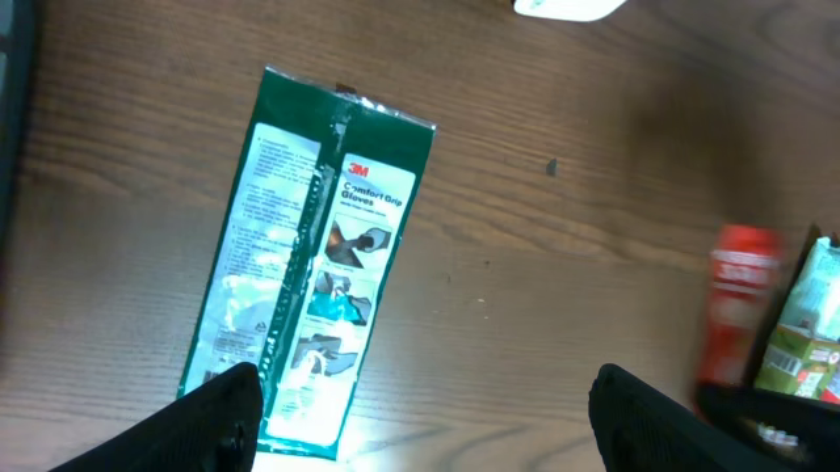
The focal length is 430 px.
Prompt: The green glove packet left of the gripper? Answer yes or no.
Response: Yes.

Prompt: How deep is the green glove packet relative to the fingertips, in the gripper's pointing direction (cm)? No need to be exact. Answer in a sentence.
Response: I'd say 22 centimeters.

